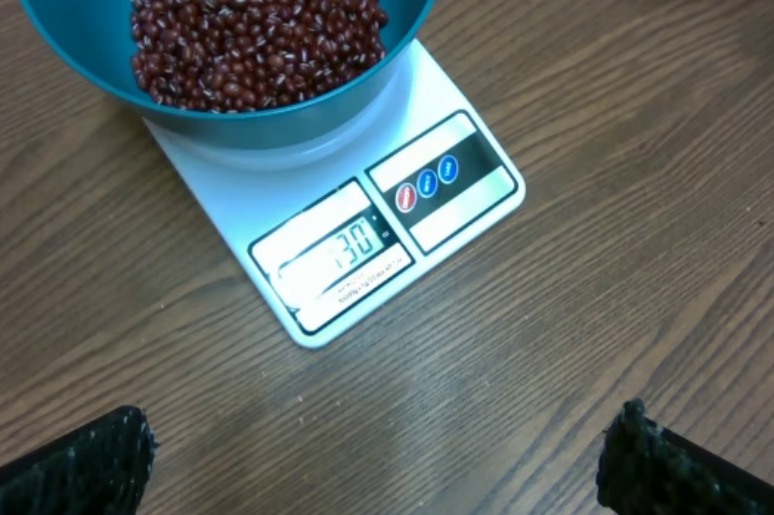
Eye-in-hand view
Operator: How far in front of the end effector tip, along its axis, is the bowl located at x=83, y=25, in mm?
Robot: 156 mm
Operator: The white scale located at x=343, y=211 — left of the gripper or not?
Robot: yes
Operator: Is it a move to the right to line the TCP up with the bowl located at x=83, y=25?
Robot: no
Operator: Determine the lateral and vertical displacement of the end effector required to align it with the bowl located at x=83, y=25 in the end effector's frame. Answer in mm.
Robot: left: 129 mm; up: 75 mm
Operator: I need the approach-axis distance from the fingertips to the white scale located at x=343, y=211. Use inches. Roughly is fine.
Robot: 7 in
